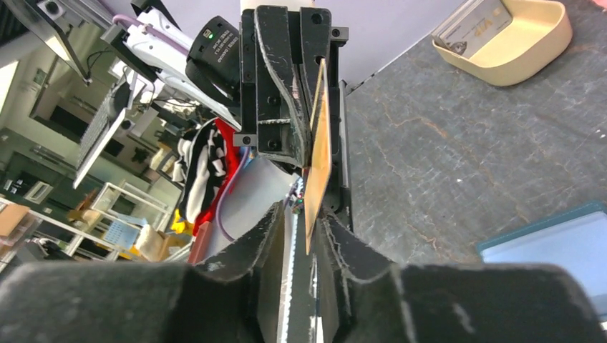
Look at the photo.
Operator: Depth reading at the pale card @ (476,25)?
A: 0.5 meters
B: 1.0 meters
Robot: A
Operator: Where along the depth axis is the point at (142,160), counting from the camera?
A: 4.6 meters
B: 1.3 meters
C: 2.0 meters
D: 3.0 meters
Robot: A
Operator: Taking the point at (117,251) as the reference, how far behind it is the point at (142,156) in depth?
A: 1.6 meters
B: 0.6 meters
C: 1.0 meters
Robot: A
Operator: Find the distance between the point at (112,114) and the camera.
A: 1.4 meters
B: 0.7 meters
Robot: B
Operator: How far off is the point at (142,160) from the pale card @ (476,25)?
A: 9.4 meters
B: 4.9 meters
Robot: B
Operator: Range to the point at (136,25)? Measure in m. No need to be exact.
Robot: 0.4 meters
